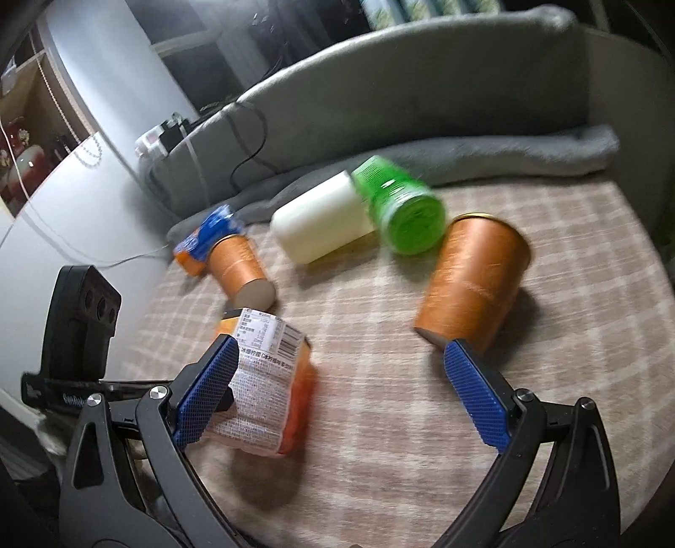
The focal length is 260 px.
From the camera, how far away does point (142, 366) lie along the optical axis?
318 mm

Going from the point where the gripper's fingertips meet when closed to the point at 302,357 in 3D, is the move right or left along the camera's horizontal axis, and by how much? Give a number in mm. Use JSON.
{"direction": "left", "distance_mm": 28}

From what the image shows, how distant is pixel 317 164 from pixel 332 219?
15.6 cm

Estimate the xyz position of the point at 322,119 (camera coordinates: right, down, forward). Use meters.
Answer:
(-0.023, -0.195, 0.305)

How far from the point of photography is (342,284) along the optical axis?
10.25 inches

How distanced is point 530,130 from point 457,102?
0.11 meters

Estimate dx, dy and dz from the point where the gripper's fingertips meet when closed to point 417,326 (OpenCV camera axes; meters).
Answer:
(0.046, 0.000, 0.022)

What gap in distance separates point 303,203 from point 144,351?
38.0 cm

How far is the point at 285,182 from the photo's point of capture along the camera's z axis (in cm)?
37.8

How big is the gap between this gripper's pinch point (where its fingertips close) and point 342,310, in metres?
0.11

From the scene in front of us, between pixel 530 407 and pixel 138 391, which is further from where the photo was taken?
pixel 138 391

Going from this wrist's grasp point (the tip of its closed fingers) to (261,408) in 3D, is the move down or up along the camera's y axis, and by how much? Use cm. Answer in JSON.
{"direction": "down", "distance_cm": 5.1}

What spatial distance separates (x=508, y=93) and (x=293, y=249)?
1.038ft

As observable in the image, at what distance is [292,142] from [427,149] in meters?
0.19

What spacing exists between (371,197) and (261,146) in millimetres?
212

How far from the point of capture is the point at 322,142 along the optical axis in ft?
1.09

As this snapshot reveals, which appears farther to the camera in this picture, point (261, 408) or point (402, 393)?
point (402, 393)

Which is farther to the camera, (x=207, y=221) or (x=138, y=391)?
(x=207, y=221)

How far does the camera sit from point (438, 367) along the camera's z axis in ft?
0.55

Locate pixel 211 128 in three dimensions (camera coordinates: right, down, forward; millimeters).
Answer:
(-204, -223, 337)

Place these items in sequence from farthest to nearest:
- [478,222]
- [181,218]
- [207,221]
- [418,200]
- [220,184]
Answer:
[181,218], [220,184], [207,221], [418,200], [478,222]

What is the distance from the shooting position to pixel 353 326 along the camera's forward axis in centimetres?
22.3

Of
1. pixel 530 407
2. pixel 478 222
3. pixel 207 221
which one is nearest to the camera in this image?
pixel 530 407

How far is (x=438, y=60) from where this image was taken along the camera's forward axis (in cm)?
20.6

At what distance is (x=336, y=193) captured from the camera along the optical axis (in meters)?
0.24

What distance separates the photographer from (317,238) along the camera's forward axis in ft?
0.85

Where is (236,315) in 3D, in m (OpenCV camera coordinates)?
(-0.072, 0.034, 0.172)
